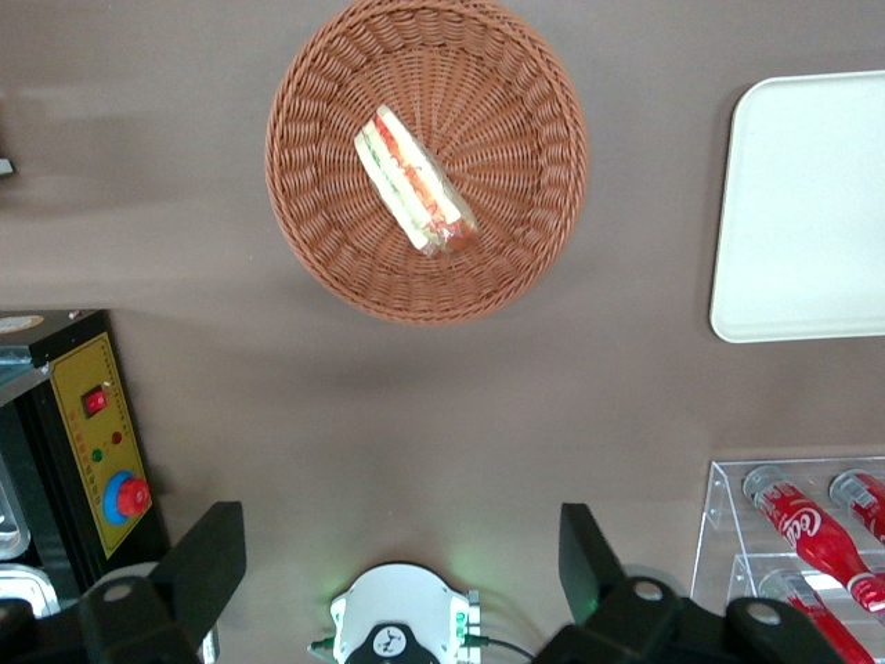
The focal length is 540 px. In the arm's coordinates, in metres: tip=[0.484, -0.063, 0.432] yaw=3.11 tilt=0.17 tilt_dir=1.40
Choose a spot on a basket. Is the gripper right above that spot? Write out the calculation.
Basket: pixel (472, 79)
Where the gripper would land: (441, 258)
Error right in the image: about 0.031 m
Error up in the image: about 0.168 m
Image right, in the arm's axes = (cos(yaw), sin(yaw)) = (cos(3.11), sin(3.11)) = (-1.000, 0.032)
Image up, in the arm's axes = (-sin(yaw), cos(yaw)) = (-0.032, -1.000)
Move = error right * image right + error up * image up = 0.031 * (-1.000, 0.032) + 0.168 * (-0.032, -1.000) = (-0.036, -0.167) m
New position = tip + move = (0.484, -0.063) + (-0.036, -0.167) = (0.448, -0.230) m
Length of the move = sqrt((-0.036)^2 + (-0.167)^2) = 0.171 m
Lined up (within 0.02 m)? 0.171 >= 0.02, so no
